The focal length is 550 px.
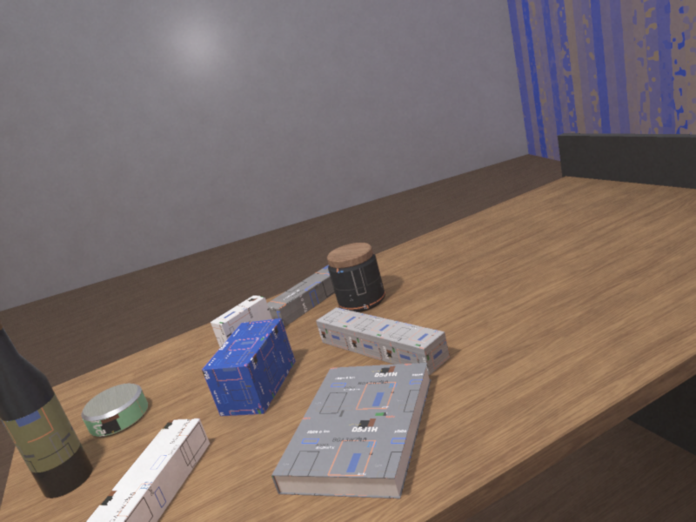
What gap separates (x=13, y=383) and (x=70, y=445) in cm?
10.6

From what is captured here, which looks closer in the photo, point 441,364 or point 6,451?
point 441,364

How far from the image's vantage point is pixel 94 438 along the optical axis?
0.76m

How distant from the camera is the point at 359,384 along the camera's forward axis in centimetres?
67.3

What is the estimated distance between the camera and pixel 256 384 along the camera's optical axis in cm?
70.2

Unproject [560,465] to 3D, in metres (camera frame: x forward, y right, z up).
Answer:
(1.378, 0.537, -0.515)

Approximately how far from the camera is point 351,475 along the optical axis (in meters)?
0.53

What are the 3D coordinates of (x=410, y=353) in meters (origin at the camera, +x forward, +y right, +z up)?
(0.709, 0.081, -0.120)

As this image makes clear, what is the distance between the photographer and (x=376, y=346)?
75.7cm

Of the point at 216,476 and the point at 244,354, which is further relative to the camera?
the point at 244,354

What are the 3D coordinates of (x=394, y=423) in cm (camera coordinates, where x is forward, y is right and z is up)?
(58.7, 5.0, -17.5)

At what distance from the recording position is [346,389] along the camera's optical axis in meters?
0.67

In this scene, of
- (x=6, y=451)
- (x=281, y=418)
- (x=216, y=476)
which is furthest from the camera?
(x=6, y=451)

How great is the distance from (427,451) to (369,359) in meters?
0.22

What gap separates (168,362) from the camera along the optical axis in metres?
0.93

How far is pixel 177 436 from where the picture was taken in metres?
0.64

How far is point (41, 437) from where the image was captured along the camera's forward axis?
2.078ft

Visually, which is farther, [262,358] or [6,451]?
[6,451]

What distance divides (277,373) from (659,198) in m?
0.81

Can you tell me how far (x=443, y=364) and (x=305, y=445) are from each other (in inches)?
8.67

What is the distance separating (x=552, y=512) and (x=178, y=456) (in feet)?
3.22

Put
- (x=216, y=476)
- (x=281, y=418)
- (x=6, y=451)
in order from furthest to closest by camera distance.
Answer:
(x=6, y=451)
(x=281, y=418)
(x=216, y=476)

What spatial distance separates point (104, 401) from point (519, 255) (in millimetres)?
715
